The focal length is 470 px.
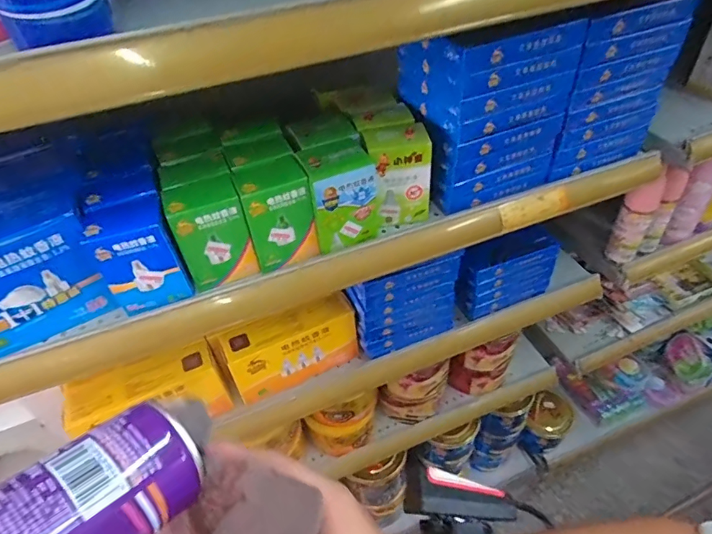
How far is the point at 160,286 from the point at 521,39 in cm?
40.5

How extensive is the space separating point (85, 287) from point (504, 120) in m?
0.45

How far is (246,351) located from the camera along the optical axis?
0.62 meters

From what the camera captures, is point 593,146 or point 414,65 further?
point 593,146

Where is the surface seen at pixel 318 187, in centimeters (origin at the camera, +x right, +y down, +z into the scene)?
(-3.5, -7.5, 44.8)

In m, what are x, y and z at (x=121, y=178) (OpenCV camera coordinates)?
(-0.232, -0.088, 0.467)

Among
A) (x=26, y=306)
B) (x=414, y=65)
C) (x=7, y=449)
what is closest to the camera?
(x=26, y=306)

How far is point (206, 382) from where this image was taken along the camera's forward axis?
0.61 meters

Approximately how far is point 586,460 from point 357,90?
1339 mm

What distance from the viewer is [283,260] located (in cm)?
49.8

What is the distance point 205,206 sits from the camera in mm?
432

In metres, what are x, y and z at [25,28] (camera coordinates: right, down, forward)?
(-0.214, -0.154, 0.306)

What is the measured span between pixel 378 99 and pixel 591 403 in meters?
1.19

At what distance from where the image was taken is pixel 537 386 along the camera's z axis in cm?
106.6

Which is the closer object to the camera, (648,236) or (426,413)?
(648,236)

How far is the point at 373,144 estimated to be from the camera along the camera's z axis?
1.585ft

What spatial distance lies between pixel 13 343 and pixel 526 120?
553 millimetres

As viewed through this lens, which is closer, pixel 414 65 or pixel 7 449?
pixel 414 65

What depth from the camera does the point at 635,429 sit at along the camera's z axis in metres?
1.43

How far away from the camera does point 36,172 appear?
473 mm

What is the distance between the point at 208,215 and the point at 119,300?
124 millimetres

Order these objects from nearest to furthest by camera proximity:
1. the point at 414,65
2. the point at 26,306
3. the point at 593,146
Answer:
the point at 26,306, the point at 414,65, the point at 593,146

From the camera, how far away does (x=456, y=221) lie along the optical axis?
0.55m
